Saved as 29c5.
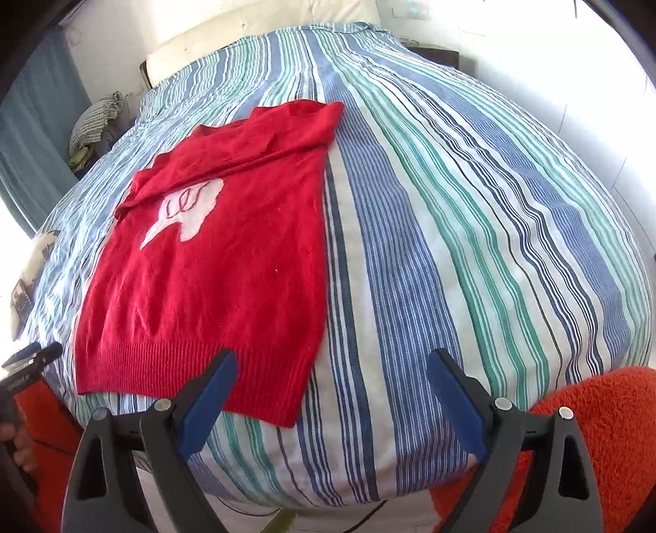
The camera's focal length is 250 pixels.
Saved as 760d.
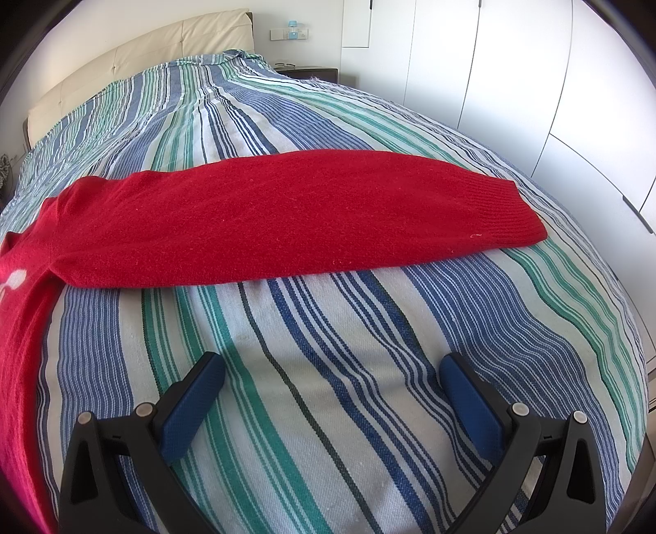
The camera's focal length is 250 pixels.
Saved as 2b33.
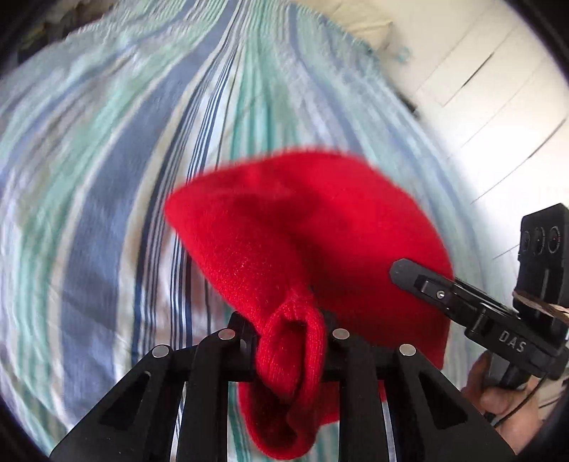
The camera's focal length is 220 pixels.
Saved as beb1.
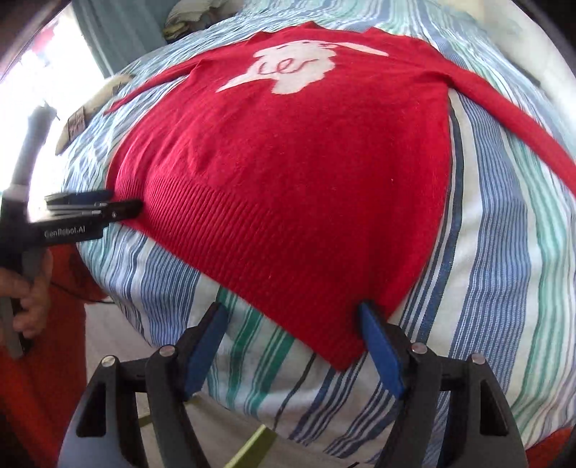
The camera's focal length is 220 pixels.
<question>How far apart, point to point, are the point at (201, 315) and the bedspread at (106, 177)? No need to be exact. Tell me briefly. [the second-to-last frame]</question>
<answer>Somewhere around 0.16 m.</answer>
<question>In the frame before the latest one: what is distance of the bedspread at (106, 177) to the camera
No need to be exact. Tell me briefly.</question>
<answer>0.16 m, roughly.</answer>
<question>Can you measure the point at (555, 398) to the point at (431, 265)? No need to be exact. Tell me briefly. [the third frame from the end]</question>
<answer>About 0.10 m, straight-line.</answer>
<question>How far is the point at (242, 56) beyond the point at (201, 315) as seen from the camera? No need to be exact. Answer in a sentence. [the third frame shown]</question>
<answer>Depth difference is 0.21 m.</answer>
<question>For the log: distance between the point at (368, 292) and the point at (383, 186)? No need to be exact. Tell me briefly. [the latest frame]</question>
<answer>0.06 m</answer>
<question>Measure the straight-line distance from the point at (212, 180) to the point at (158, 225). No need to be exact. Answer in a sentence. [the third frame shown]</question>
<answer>It comes to 0.06 m.</answer>
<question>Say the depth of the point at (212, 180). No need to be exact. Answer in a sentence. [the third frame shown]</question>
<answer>The camera is 0.17 m from the point at (212, 180).</answer>
